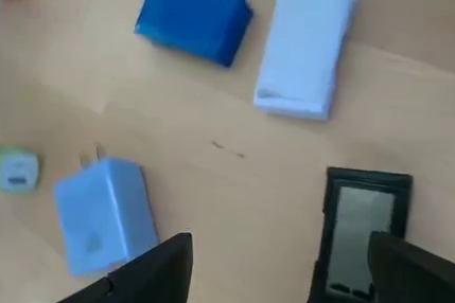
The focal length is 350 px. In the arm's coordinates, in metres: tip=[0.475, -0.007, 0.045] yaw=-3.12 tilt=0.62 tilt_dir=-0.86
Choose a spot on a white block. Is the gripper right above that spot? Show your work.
White block: pixel (305, 55)
Spot straight below the gripper: (320, 241)
Offset right in the image: about -0.003 m
Offset up in the image: about 0.084 m
Image right, in the arm's axes = (cos(yaw), sin(yaw)) = (cos(-3.12), sin(-3.12)) = (-1.000, -0.022)
Image up, in the arm's axes = (-sin(yaw), cos(yaw)) = (0.022, -1.000)
Move = offset right * image right + offset up * image up = -0.003 * (-1.000, -0.022) + 0.084 * (0.022, -1.000) = (0.005, -0.084) m
New position = tip + move = (0.475, -0.007) + (0.005, -0.084) = (0.480, -0.091) m
Length of the move = sqrt(0.005^2 + (-0.084)^2) = 0.084 m
Lined up (within 0.02 m)? 0.084 >= 0.02, so no
